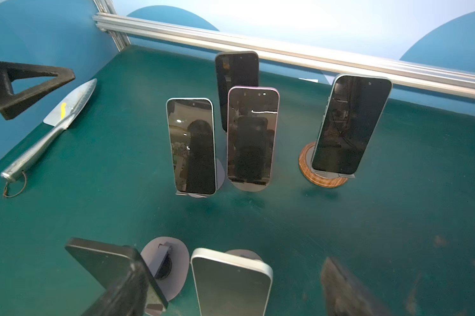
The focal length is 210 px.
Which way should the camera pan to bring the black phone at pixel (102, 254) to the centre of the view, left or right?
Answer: left
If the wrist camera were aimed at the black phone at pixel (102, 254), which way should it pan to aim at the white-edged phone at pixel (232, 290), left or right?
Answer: right
